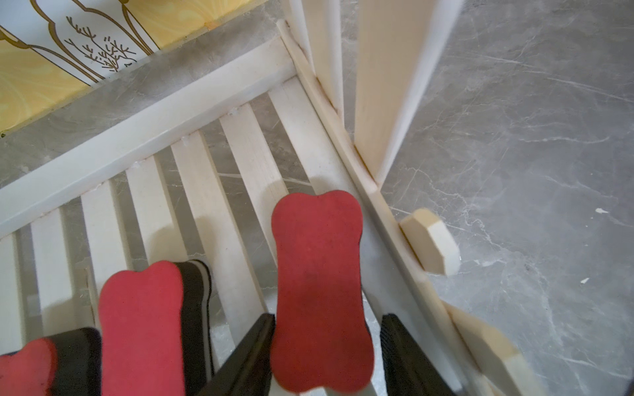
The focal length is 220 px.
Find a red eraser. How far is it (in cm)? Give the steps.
Pixel: (322, 353)
Edges: (278, 291), (361, 291)
Size in pixels = 361 − 278 = 83 px
True size ≈ 3.2 cm
Depth = focal length × true size / size in pixels = 220 × 3.2 / 83 = 8.5 cm
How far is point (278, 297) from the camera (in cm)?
8.7
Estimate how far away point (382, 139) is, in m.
0.069
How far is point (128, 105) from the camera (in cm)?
31.0
